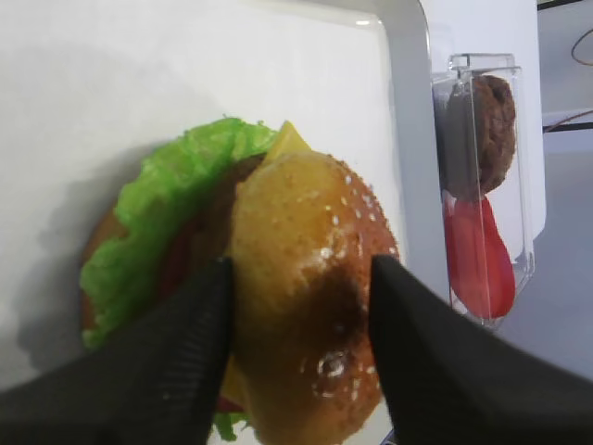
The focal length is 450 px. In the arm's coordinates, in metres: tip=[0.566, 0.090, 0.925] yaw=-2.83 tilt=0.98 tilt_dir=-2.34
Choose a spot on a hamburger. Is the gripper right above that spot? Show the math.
Hamburger: pixel (242, 190)
Where the gripper would land: (301, 305)
Gap right in the picture ≈ -0.011 m
Gap up in the picture ≈ 0.031 m
Picture right, in the arm's axes = (cos(yaw), sin(yaw)) = (cos(-2.83), sin(-2.83)) = (-0.952, -0.307)
Picture up, in the arm's axes = (-sin(yaw), cos(yaw)) = (0.307, -0.952)
Move = gap right * picture right + gap up * picture up = -0.011 * (-0.952, -0.307) + 0.031 * (0.307, -0.952) = (0.020, -0.026) m
Goal = tip + move = (0.566, 0.090) + (0.020, -0.026) = (0.586, 0.064) m
Distance to move = sqrt(0.020^2 + (-0.026)^2) = 0.033 m
Lined up (within 0.02 m)? 0.033 >= 0.02, so no
